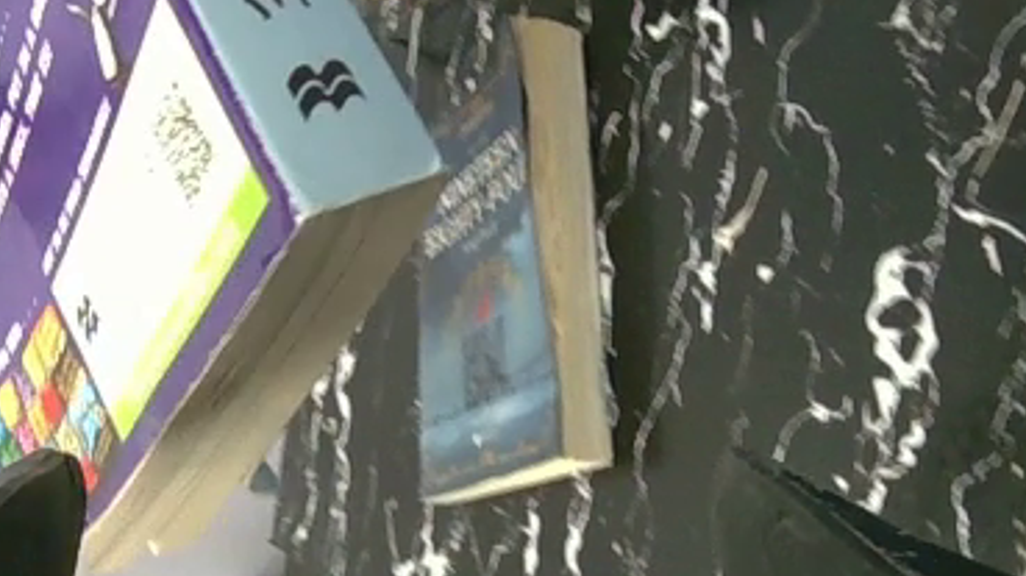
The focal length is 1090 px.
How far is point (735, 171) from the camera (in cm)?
41.9
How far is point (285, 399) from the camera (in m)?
0.16
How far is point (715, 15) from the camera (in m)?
0.44
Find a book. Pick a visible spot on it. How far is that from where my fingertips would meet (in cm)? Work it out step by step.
Where the fingertips would meet: at (398, 471), depth ≈ 14.9 cm
Book: at (515, 385), depth ≈ 50.2 cm
Forward = object depth - fingertip depth = 50.2 - 14.9 = 35.3 cm
Right of the fingertips ≈ 5.0 cm
Down from the fingertips ≈ 0.6 cm
Straight-line distance = √(forward² + right² + down²) = √(35.3² + 5.0² + 0.6²) = 35.7 cm
